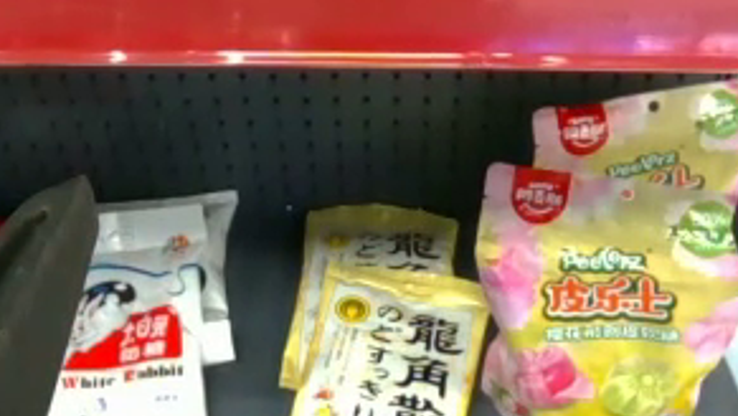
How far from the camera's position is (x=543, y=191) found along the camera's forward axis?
542 mm

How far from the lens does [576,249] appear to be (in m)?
0.540

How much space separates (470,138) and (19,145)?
1.333 ft

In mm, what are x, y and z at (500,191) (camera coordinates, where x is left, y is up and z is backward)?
(-84, 10, -548)

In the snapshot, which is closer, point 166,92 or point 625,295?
point 625,295

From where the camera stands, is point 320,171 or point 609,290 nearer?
point 609,290

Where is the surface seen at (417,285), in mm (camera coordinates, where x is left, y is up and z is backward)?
(-37, -64, -681)

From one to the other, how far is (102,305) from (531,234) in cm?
33.6

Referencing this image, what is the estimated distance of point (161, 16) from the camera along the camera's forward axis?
275mm

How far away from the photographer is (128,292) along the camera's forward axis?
0.652 m

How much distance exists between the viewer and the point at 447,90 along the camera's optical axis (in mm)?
705

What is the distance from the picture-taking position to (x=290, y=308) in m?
0.708

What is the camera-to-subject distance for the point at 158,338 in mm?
631

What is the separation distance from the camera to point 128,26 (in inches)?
10.86

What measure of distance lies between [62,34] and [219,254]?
43.3 centimetres

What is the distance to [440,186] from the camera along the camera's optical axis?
0.762 m

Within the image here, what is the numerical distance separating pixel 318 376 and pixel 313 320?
62 millimetres

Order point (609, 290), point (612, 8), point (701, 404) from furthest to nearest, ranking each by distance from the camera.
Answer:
point (701, 404) → point (609, 290) → point (612, 8)

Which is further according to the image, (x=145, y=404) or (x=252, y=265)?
(x=252, y=265)

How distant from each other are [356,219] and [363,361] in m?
0.163

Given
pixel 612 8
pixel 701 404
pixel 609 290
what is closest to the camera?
pixel 612 8

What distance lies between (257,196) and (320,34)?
1.661 ft

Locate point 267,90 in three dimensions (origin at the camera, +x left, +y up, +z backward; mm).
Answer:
(88, 99, -710)
